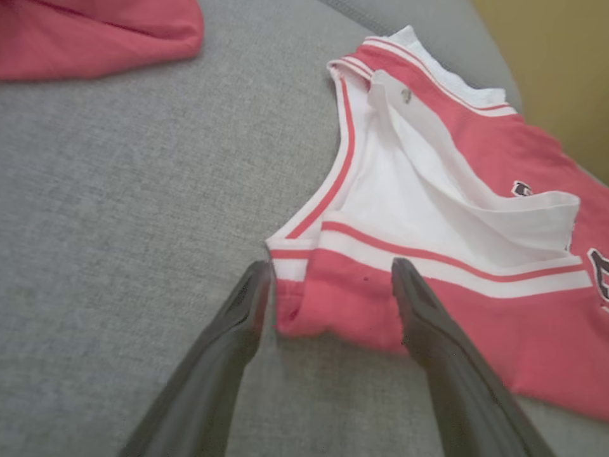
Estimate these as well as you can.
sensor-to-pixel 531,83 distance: 62 centimeters
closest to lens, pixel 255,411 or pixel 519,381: Pixel 255,411
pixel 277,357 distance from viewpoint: 10 centimeters
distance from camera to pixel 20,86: 12 centimeters
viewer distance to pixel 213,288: 11 centimeters
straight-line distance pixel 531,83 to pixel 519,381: 73 centimeters
